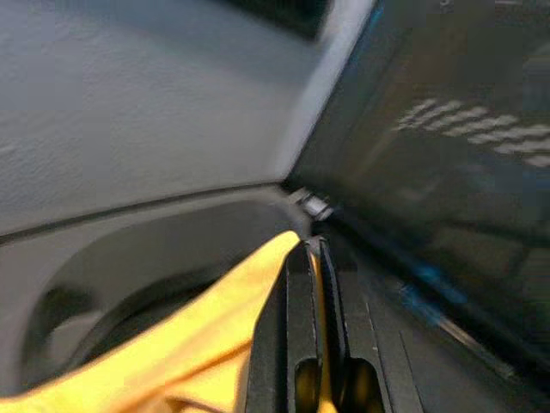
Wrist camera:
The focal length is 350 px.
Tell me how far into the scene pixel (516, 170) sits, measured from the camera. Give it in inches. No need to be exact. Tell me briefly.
In this image, the depth of pixel (516, 170) is roughly 10in.
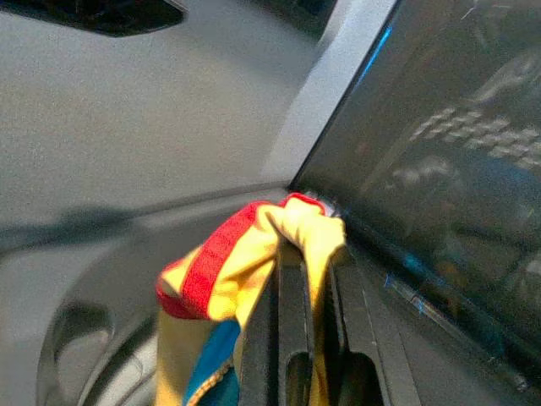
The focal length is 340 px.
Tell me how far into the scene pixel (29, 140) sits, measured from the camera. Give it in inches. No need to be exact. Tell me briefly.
In this image, the depth of pixel (29, 140) is roughly 12in.
